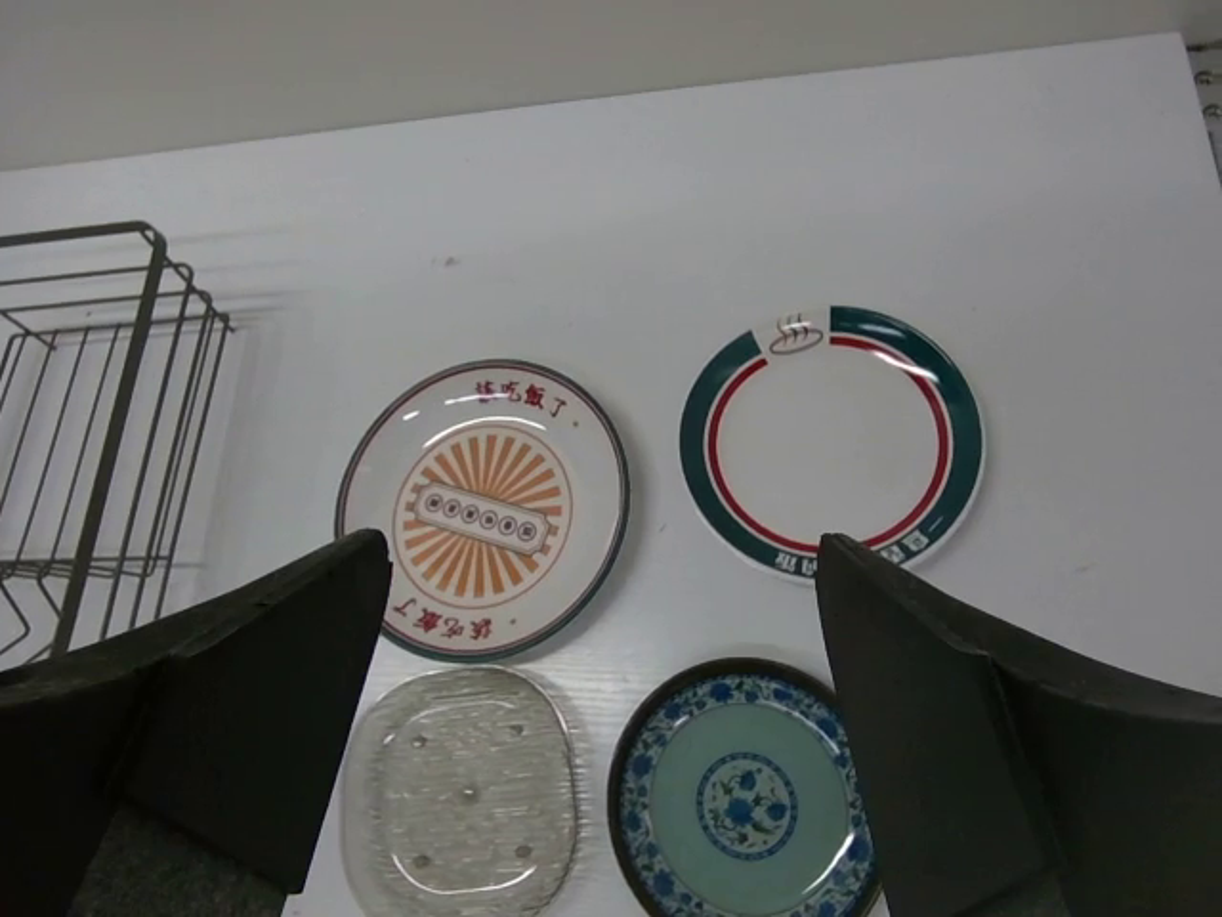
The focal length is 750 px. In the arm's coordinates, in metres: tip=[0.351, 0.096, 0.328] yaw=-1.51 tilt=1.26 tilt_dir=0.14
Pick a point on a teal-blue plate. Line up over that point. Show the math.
Teal-blue plate: at (736, 812)
Spot straight below the gripper: (740, 680)
Error right in the picture ≈ -0.006 m
Error up in the picture ≈ -0.069 m
Picture right, in the arm's axes = (cos(yaw), sin(yaw)) = (cos(-1.51), sin(-1.51)) = (0.061, -0.998)
Picture up, in the arm's axes = (-sin(yaw), cos(yaw)) = (0.998, 0.061)
Move = error right * picture right + error up * picture up = -0.006 * (0.061, -0.998) + (-0.069) * (0.998, 0.061) = (-0.069, 0.002) m
Target = tip + move = (0.351, 0.096) + (-0.069, 0.002) = (0.282, 0.098) m
Length of the move = sqrt((-0.069)^2 + 0.002^2) = 0.069 m
Lined up already (within 0.02 m)? 0.069 >= 0.02, so no
